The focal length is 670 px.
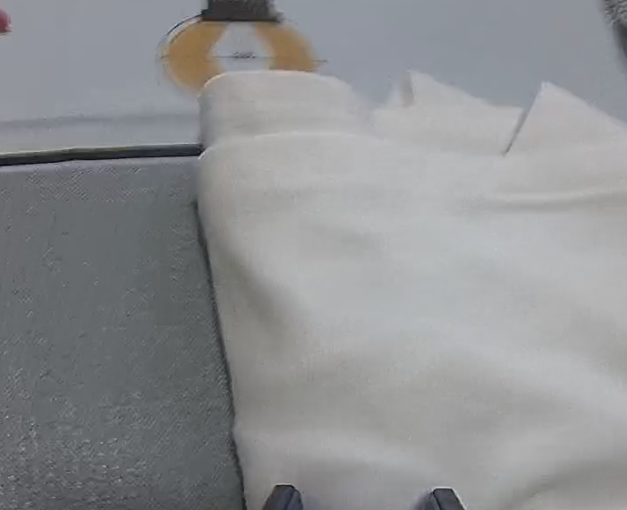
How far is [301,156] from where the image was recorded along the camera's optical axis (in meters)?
0.185

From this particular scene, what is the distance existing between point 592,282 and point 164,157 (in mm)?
150

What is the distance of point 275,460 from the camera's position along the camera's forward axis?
0.158m

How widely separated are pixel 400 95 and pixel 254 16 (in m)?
0.069

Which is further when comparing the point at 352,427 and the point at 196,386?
the point at 196,386

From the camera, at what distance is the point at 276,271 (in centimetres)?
16.9

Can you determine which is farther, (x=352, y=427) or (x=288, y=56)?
(x=288, y=56)

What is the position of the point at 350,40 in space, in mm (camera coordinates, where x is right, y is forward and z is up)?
(14, 271, 91)

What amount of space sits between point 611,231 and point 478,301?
65mm

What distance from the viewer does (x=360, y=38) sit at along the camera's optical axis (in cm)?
27.4

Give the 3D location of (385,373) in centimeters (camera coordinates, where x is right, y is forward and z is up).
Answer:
(1.8, 16.6, -3.0)

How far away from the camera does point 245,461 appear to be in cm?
16.4

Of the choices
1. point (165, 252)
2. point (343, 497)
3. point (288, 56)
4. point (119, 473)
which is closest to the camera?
point (343, 497)

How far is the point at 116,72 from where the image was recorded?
23.6cm

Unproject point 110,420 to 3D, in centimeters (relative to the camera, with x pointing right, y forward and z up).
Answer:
(-6.0, 18.5, -4.7)

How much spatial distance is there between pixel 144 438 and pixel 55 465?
0.028 metres

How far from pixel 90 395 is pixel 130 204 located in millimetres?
65

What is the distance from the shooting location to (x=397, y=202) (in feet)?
0.624

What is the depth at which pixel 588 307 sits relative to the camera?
0.196 metres

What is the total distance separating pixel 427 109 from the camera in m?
0.229

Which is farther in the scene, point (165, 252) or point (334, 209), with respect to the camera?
point (165, 252)

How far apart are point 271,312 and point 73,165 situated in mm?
97

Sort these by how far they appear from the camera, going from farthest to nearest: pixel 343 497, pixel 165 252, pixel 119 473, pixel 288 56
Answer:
1. pixel 288 56
2. pixel 165 252
3. pixel 119 473
4. pixel 343 497
